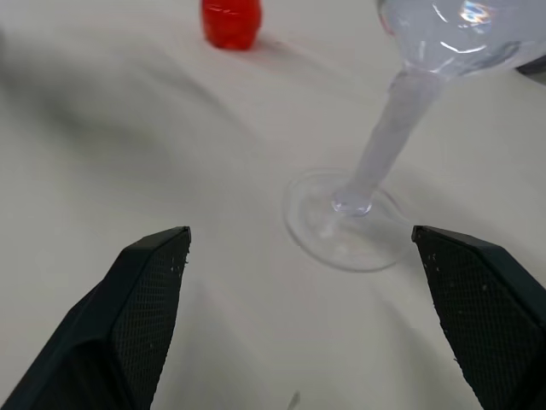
how much behind the point at (159, 255) is the point at (182, 89)
A: 16 in B: 8 in

B: 8 in

As seen in the photo, which lies farther from the camera: the point at (201, 112) or the point at (320, 243)?
A: the point at (201, 112) B: the point at (320, 243)

A: the point at (201, 112)

Say whether the point at (119, 278) is located less than 5 in from the camera that shot this.
A: No B: Yes

B: Yes

